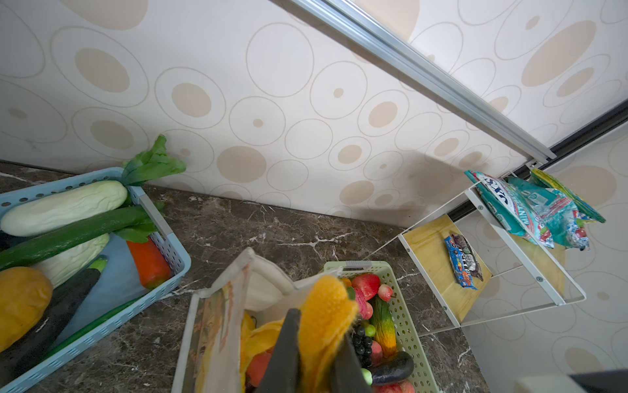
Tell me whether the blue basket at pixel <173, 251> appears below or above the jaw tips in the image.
The blue basket at pixel <173, 251> appears above the jaw tips in the image.

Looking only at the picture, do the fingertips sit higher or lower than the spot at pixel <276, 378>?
The fingertips are higher in the picture.

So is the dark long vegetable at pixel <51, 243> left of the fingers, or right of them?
Left, judging by the image.

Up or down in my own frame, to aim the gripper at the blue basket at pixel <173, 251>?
In the end effector's frame, the vertical direction toward the blue basket at pixel <173, 251> is down.

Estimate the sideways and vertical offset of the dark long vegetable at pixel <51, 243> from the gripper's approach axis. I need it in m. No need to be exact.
Move the gripper 0.33 m to the left and 0.09 m down.

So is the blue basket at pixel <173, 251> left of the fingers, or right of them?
Left, judging by the image.

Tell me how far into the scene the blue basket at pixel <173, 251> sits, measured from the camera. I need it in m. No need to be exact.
Somewhere near 0.35 m.

